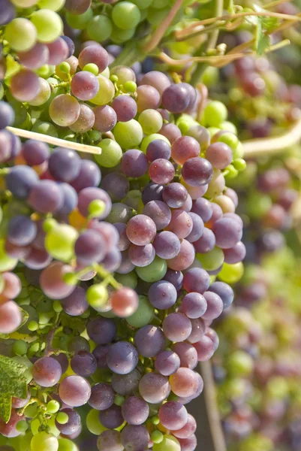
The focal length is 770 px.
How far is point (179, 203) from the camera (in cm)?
36.4
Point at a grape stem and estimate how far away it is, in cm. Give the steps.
Pixel: (55, 140)
Edge pixels: (6, 128), (100, 152)
Size in pixels = sqrt((100 - 6)^2 + (152 - 128)^2) = 97 px
True size ≈ 4.2 cm
Depth = focal length * true size / size in pixels = 770 * 4.2 / 97 = 33.3 cm
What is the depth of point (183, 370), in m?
0.372
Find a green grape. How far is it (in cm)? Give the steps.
Pixel: (61, 242)
Edge pixels: (57, 258), (65, 224)
Size in pixels = sqrt((65 - 57)^2 + (258 - 224)^2) = 35 px
True size ≈ 1.3 cm
Depth = focal length * true size / size in pixels = 770 * 1.3 / 35 = 28.6 cm
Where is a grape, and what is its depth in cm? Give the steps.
Pixel: (25, 85)
Edge pixels: (22, 101), (27, 69)
Size in pixels = sqrt((27 - 22)^2 + (101 - 69)^2) = 32 px
True size ≈ 1.3 cm
Depth = focal length * true size / size in pixels = 770 * 1.3 / 32 = 31.3 cm
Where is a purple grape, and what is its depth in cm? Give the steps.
Pixel: (21, 181)
Edge pixels: (13, 196), (28, 167)
Size in pixels = sqrt((28 - 13)^2 + (196 - 167)^2) = 33 px
True size ≈ 1.3 cm
Depth = focal length * true size / size in pixels = 770 * 1.3 / 33 = 30.3 cm
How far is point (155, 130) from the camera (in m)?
0.394
